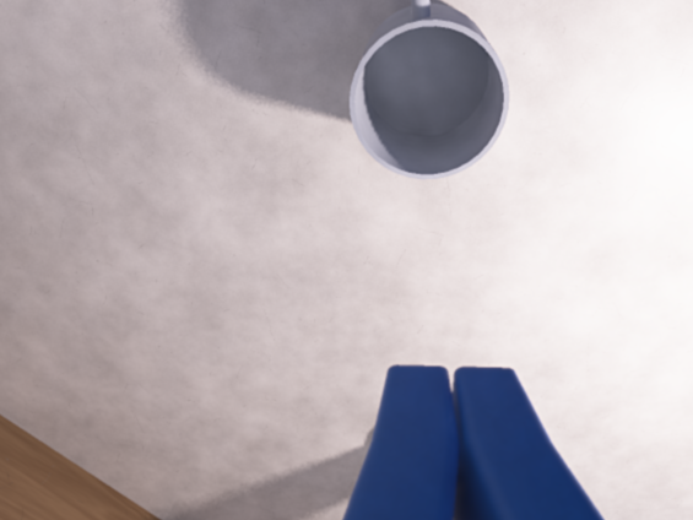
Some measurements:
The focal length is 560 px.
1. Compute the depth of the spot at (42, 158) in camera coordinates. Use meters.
approx. 0.438 meters
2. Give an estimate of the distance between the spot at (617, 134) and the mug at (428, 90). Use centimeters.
approx. 13.5 centimeters
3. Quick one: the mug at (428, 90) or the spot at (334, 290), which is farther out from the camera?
the spot at (334, 290)
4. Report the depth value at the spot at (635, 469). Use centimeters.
approx. 54.4 centimeters
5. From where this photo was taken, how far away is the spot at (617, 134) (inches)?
approx. 15.0 inches
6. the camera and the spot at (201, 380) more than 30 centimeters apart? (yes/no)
yes
